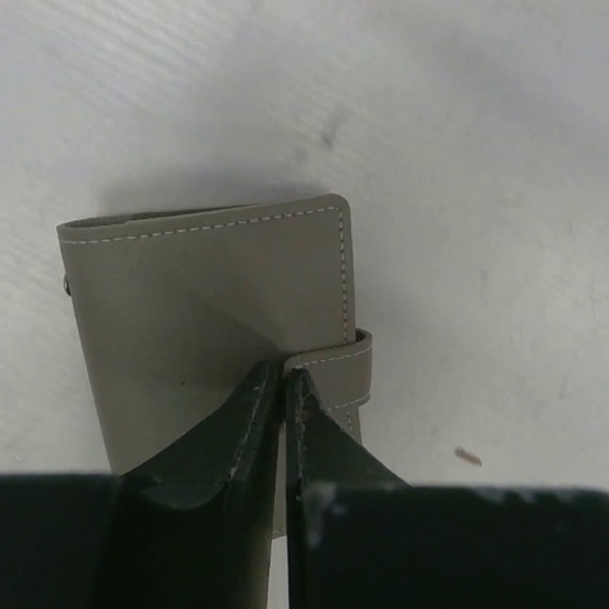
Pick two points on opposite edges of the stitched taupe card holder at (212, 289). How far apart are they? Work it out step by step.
Physical size: about 7.4 cm
Edge pixels: (83, 349), (354, 310)
Size in the image = sqrt((354 - 83)^2 + (349 - 310)^2) = 274 px
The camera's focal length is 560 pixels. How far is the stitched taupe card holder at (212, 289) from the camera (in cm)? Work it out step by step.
Depth = focal length * physical size / size in the image = 560 * 7.4 / 274 = 15.1 cm
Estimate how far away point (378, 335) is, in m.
0.183
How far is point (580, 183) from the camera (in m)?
0.174
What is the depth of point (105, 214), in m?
0.160
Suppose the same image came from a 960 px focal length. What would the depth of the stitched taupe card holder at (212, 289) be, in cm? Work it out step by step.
Depth = focal length * physical size / size in the image = 960 * 7.4 / 274 = 25.9 cm
